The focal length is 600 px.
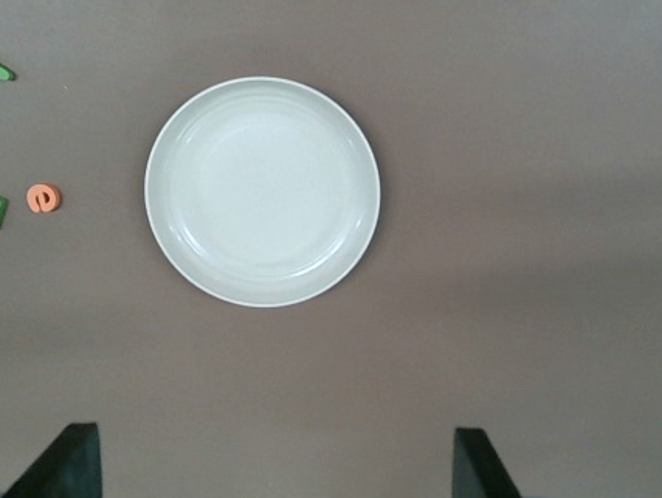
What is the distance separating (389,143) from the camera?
0.517 meters

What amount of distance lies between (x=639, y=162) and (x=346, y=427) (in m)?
0.365

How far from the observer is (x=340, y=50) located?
0.494 meters

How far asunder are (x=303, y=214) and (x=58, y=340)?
262 millimetres

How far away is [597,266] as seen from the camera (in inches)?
21.74

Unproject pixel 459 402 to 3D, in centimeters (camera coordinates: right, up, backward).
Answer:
(12.4, -14.8, -58.8)

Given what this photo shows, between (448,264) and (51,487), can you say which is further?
(448,264)

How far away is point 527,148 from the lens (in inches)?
20.50

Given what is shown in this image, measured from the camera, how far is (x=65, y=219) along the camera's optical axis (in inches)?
20.88

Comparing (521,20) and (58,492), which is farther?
(521,20)

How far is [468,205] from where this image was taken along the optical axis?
0.534 meters

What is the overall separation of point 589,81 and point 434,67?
0.134 metres

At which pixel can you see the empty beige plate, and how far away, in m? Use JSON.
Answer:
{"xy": [264, 193], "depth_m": 0.523}

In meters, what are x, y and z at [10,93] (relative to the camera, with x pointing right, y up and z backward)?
(-0.273, 0.132, -0.498)

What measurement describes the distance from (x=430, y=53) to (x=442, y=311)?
0.231m

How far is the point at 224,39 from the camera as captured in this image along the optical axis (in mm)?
490

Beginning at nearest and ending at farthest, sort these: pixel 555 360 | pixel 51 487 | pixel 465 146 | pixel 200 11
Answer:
1. pixel 51 487
2. pixel 200 11
3. pixel 465 146
4. pixel 555 360

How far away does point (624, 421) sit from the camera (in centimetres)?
59.7
